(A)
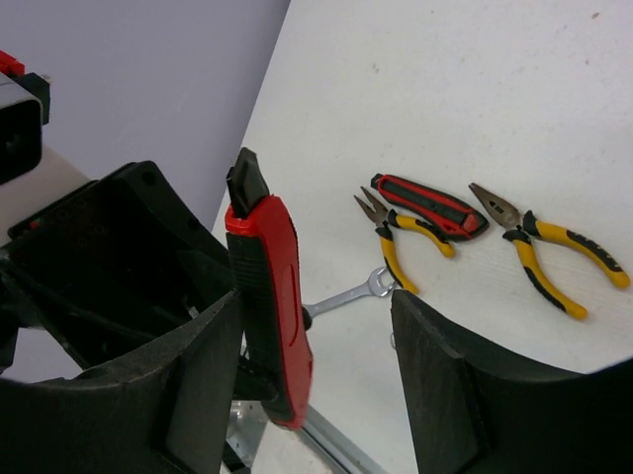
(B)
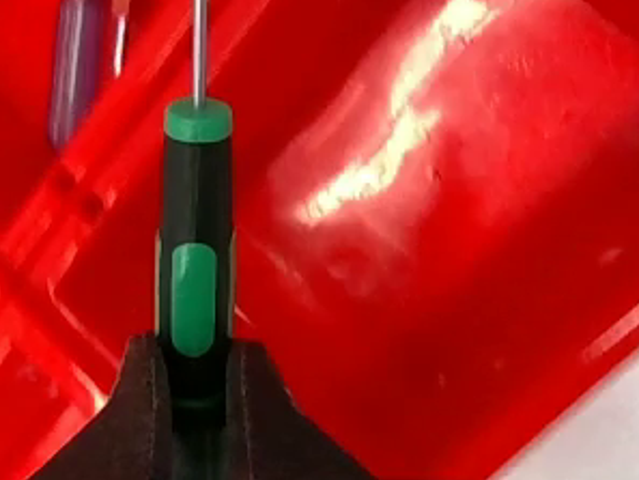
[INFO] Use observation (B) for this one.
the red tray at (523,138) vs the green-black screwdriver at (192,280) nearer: the green-black screwdriver
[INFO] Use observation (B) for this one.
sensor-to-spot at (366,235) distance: 27.1 cm
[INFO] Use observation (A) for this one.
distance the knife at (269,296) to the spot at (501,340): 27.9 cm
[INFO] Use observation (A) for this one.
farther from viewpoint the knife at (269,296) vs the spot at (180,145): the spot at (180,145)
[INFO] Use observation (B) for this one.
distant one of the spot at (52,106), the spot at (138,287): the spot at (52,106)
